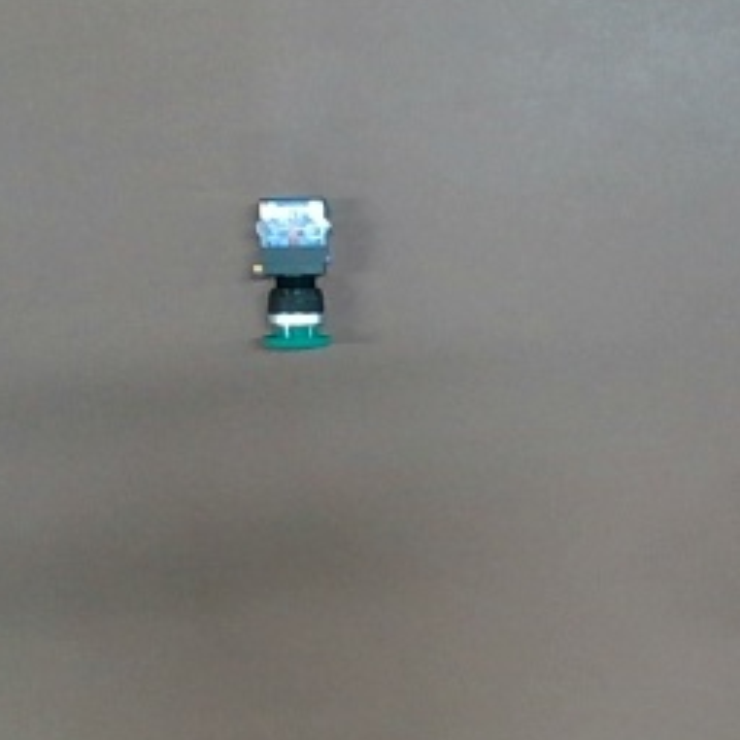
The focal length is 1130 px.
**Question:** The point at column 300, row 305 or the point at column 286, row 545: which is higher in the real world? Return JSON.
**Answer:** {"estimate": "point at column 300, row 305"}

